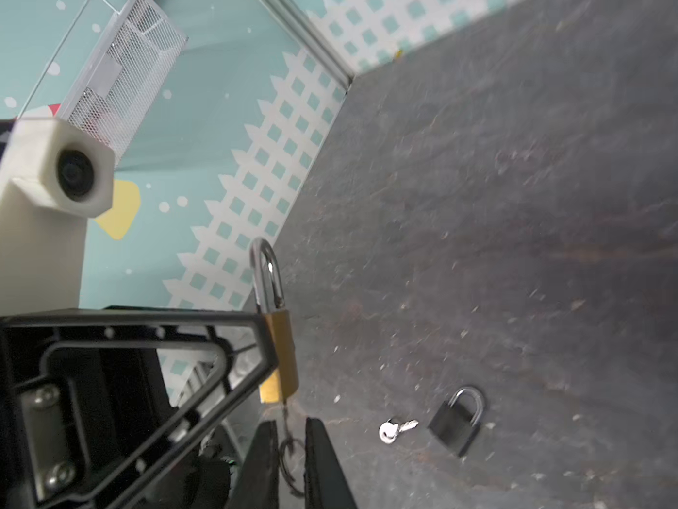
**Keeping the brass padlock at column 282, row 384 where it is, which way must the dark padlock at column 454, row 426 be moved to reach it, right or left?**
left

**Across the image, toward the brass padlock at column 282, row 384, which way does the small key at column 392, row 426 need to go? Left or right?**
left

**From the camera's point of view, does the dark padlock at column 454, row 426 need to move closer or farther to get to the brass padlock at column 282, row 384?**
closer

